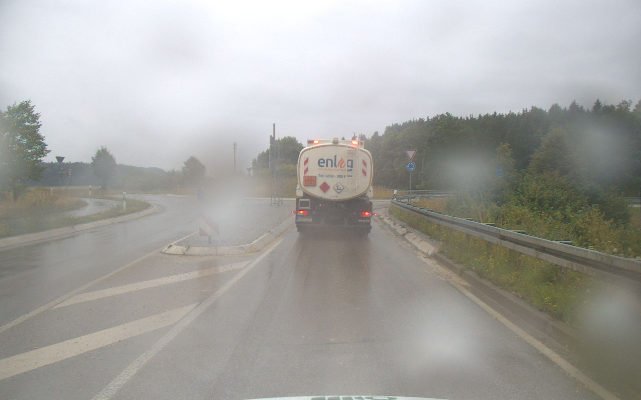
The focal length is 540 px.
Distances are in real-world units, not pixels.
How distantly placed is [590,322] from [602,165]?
7024 centimetres

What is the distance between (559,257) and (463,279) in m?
2.66

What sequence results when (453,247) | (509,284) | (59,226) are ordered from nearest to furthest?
1. (509,284)
2. (453,247)
3. (59,226)

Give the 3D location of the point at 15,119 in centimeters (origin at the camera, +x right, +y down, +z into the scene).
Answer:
(-1907, -455, 3314)

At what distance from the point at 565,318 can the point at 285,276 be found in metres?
8.63

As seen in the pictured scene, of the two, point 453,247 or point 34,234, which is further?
point 34,234

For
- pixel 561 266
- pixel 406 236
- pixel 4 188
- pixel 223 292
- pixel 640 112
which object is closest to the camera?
pixel 561 266

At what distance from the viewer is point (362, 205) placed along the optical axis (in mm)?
16828

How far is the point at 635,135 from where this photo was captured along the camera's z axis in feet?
227

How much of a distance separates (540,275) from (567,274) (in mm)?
925

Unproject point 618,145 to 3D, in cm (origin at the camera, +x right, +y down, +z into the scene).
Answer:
(3787, -631, 6970)

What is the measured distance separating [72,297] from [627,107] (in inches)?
3010

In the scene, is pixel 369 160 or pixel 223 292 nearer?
pixel 223 292

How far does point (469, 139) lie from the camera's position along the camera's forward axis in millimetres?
78419

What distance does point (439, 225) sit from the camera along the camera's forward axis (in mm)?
17695

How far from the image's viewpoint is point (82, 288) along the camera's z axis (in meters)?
8.64

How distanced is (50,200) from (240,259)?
59.4 feet

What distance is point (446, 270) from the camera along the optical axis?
10958 millimetres

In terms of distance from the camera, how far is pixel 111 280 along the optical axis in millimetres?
9194

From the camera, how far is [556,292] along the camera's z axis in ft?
23.1

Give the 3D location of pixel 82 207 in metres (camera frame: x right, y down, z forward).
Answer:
(-14.75, 0.64, 32.68)

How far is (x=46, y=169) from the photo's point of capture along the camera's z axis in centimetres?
3490

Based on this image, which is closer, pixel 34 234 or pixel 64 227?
pixel 34 234
